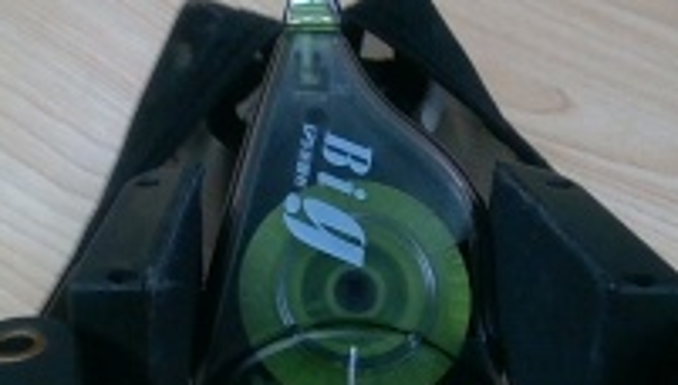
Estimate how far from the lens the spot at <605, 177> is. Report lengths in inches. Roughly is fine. 9 inches
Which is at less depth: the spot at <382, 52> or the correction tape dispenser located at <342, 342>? the correction tape dispenser located at <342, 342>
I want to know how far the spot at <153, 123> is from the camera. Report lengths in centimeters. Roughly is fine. 16 centimeters
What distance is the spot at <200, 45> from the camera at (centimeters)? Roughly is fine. 17 centimeters
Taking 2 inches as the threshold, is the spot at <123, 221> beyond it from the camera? yes
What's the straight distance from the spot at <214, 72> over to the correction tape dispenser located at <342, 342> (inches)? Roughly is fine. 4 inches
